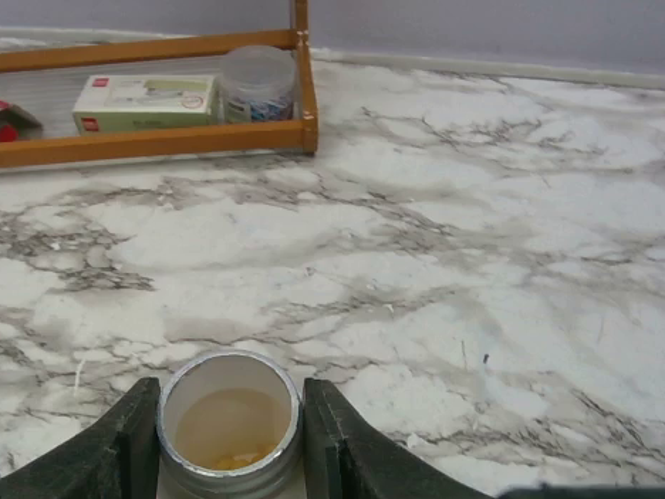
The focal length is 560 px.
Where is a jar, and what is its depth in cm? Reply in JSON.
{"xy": [259, 73], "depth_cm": 43.4}
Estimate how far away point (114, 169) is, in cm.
45.6
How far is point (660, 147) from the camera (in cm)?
43.1
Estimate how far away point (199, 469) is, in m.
0.128
